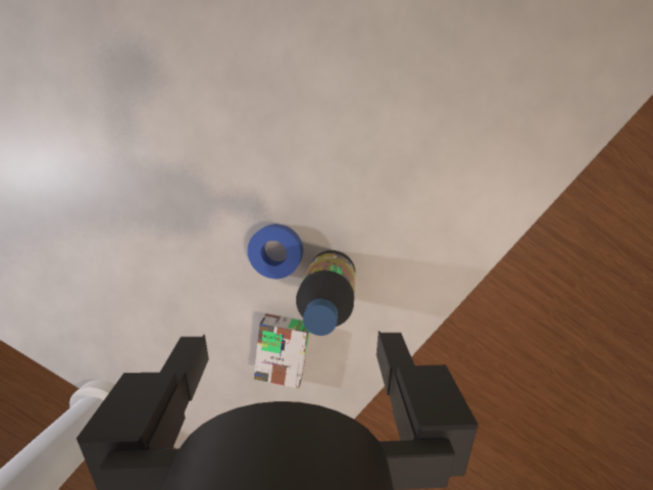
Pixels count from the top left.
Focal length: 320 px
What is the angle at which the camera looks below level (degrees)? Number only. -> 74
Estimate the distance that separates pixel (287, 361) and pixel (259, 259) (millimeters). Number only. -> 137
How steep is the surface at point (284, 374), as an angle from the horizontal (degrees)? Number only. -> 0
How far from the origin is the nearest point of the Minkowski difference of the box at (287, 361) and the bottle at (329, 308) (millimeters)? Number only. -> 46
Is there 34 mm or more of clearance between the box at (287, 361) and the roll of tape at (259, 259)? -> yes
